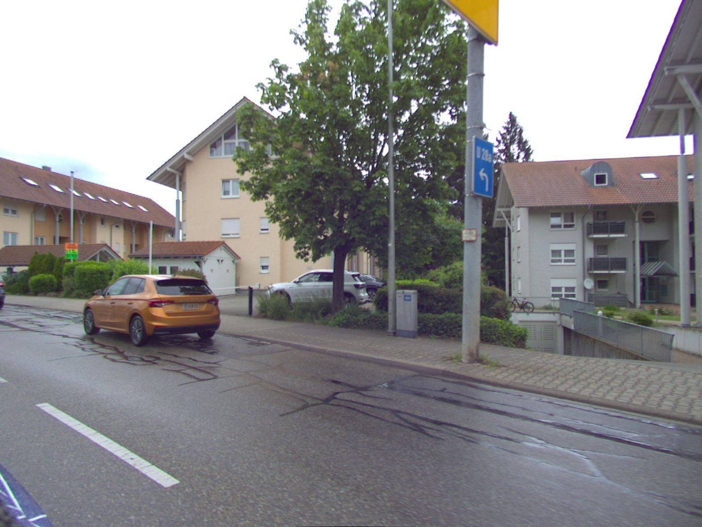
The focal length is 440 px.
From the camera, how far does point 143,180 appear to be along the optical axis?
3097 centimetres

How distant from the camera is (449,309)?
38.3ft

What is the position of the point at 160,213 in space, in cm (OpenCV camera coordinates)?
(-2875, -733, 6592)

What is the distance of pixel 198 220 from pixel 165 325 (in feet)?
82.4

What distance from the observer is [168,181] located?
107 ft

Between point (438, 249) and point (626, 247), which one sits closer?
point (438, 249)

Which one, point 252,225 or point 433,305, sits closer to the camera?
point 433,305

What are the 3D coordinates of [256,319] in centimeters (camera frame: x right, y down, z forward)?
(-294, 168, 1359)

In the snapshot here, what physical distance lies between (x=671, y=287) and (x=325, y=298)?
1300 inches

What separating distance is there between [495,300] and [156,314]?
808 centimetres

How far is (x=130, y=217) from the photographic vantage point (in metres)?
54.8

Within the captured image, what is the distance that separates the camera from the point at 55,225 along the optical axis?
44204 millimetres

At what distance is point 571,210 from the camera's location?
116ft

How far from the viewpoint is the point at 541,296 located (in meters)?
35.6

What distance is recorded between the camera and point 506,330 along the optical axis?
29.9 feet

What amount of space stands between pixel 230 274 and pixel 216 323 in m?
21.6

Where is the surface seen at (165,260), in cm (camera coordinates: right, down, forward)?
(-1144, -17, 2696)

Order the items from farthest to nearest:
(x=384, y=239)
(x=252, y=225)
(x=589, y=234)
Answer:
(x=589, y=234) → (x=252, y=225) → (x=384, y=239)

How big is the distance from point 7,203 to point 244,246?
25.0m

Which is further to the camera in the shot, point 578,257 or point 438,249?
point 578,257

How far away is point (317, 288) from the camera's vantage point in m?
16.7

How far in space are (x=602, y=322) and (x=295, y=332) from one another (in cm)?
1469

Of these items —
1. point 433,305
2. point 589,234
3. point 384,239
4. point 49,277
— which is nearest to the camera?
point 384,239
